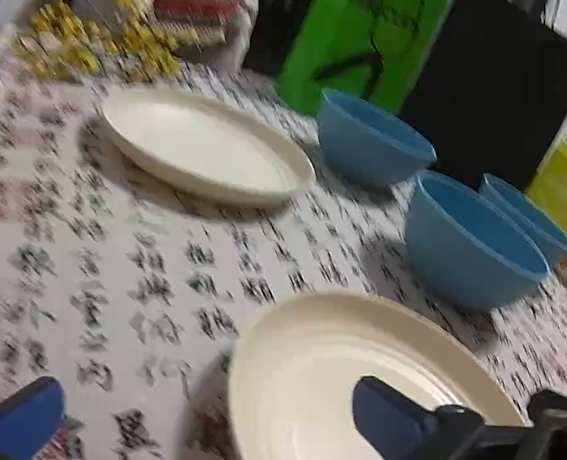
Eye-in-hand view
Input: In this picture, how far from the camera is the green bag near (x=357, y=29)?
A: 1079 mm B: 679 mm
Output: B: 679 mm
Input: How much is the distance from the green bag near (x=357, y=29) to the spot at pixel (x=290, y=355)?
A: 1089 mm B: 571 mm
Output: B: 571 mm
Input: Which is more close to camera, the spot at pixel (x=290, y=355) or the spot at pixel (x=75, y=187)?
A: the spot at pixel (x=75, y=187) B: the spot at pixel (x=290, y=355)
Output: B: the spot at pixel (x=290, y=355)
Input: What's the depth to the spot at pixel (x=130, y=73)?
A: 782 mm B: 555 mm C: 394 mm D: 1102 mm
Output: B: 555 mm
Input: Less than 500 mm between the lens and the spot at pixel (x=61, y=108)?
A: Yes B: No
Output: A: Yes
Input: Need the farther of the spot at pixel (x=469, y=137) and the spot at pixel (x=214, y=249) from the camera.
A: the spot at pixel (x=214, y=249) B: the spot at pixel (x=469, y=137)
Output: B: the spot at pixel (x=469, y=137)
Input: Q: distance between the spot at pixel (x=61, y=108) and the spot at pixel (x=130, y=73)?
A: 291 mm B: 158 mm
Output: B: 158 mm
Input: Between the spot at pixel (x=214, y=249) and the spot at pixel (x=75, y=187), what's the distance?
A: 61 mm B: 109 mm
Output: B: 109 mm
